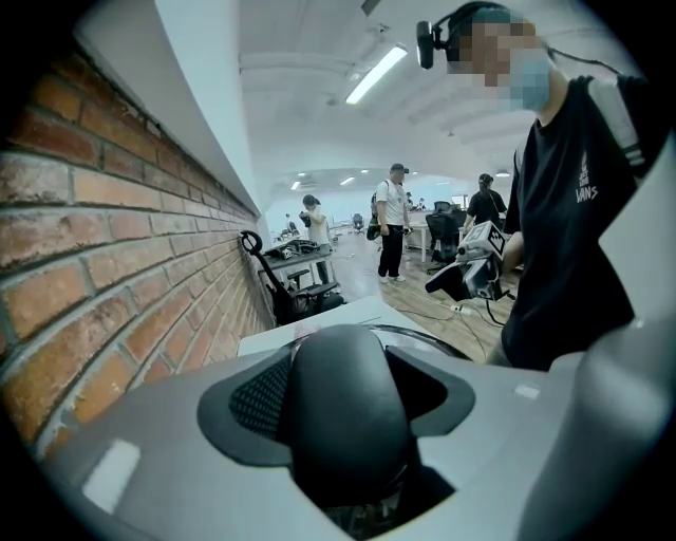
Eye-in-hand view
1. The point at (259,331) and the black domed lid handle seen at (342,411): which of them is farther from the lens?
The point at (259,331)
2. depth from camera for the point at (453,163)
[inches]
Approx. 132 in
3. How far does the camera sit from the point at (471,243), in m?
Approx. 0.29 m
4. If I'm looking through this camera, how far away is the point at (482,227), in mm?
Approx. 281 mm
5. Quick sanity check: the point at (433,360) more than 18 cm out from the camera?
No
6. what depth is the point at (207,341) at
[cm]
Approx. 33 cm
